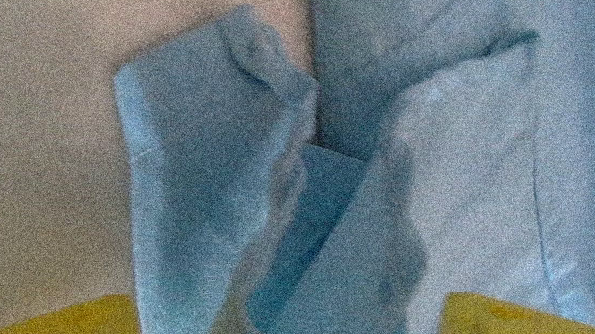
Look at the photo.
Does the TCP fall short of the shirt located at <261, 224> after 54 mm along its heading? No.
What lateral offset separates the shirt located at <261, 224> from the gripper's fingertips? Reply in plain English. The side offset from the fingertips to the shirt located at <261, 224> works out to 7 mm left.
